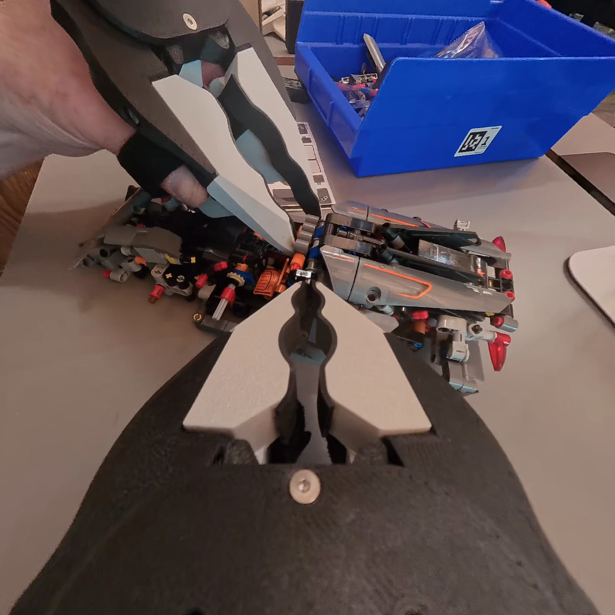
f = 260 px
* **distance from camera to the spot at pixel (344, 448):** 6.0 inches
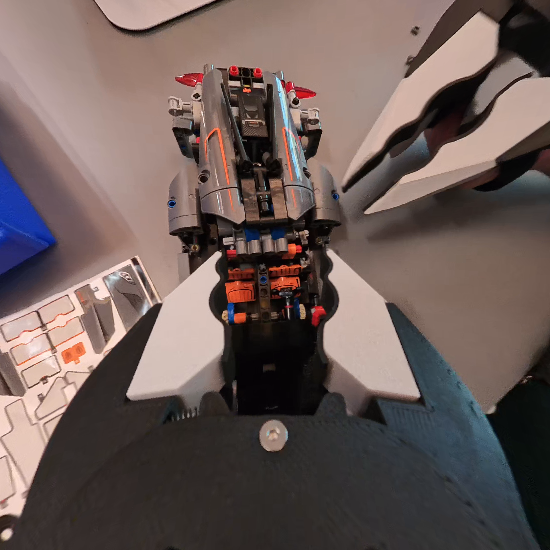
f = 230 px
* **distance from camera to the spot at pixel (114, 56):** 8.6 inches
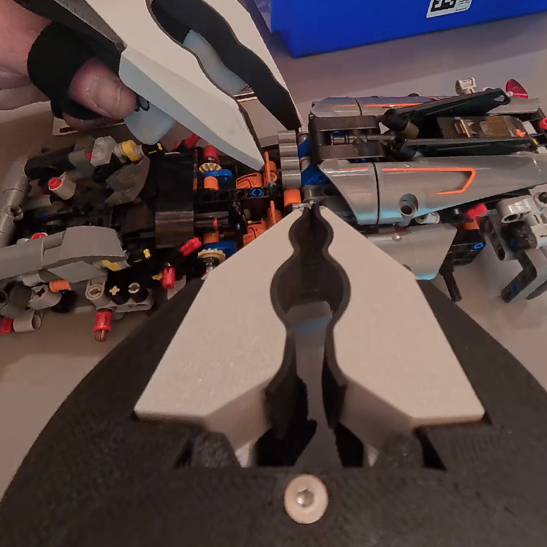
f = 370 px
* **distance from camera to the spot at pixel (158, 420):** 2.7 inches
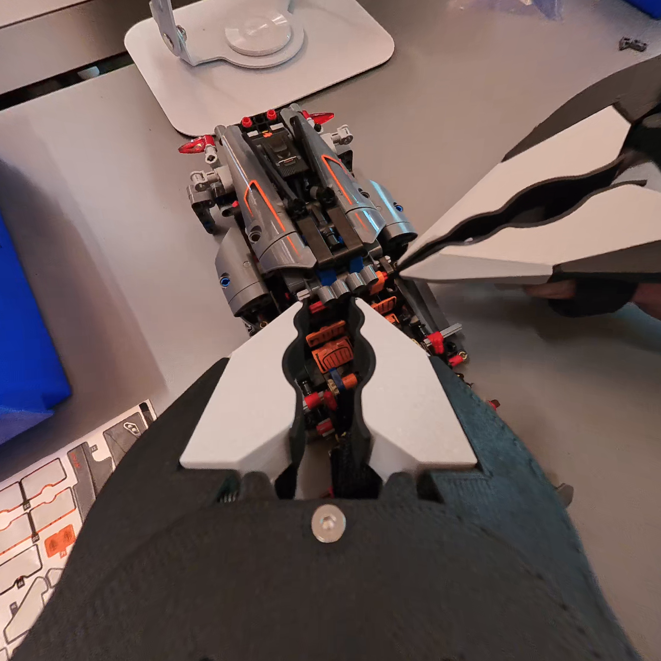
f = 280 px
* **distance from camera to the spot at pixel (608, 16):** 11.3 inches
